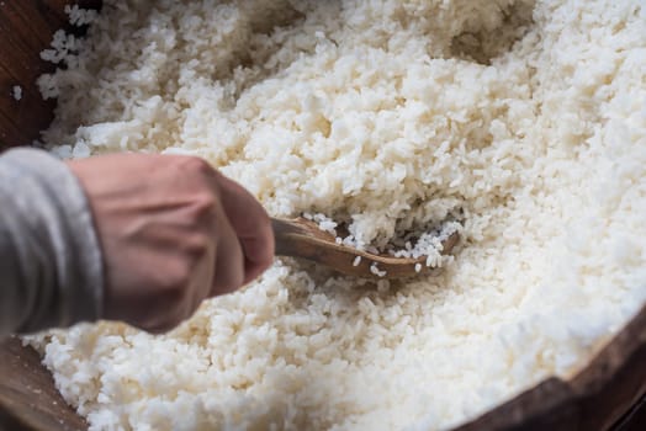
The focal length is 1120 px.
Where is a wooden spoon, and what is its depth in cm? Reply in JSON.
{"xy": [343, 255], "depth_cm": 67.0}
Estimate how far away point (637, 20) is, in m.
0.665
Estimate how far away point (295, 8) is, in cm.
76.6
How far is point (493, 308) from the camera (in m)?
0.645
